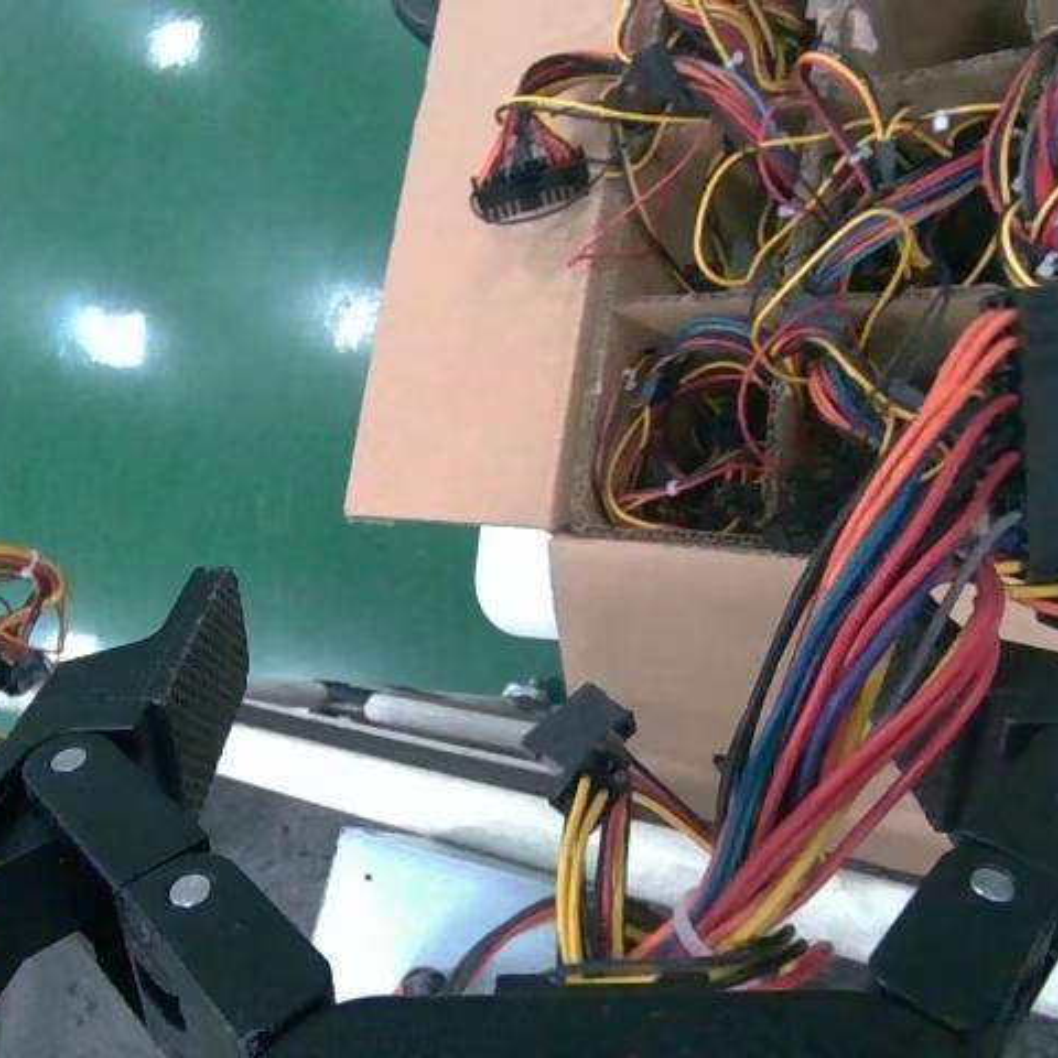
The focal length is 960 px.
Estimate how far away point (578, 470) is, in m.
0.416
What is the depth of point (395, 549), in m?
1.611
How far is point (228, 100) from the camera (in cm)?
208.7
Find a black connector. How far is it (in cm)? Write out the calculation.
Position in the image: (538, 186)
Edges: (472, 205), (587, 169)
Size in the image = √((587 − 472)² + (205 − 169)²) = 121 px
Real size ≈ 5.3 cm
Depth = focal length × real size / size in the image = 960 × 5.3 / 121 = 42.0 cm
